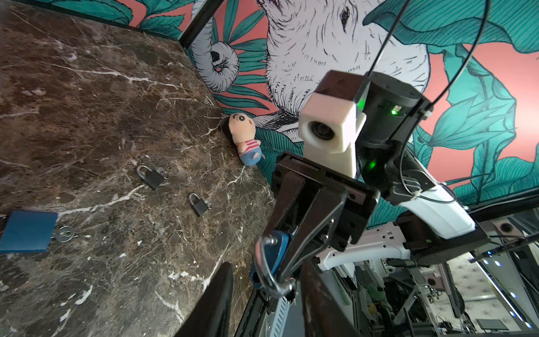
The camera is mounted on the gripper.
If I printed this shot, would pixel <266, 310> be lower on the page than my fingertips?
Yes.

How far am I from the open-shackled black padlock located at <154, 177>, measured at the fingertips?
approx 36.4 centimetres

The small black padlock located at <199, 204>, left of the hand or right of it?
Confirmed: left.

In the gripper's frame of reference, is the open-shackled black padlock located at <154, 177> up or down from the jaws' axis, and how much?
Shift 10.9 centimetres down.

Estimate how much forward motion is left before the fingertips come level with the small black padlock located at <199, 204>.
29.4 centimetres along the approach axis.

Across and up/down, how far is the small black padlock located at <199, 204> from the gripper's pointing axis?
Go 14.6 centimetres left and 19.1 centimetres down.

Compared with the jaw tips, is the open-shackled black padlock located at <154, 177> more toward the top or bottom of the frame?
The open-shackled black padlock located at <154, 177> is nearer the top of the frame than the jaw tips.

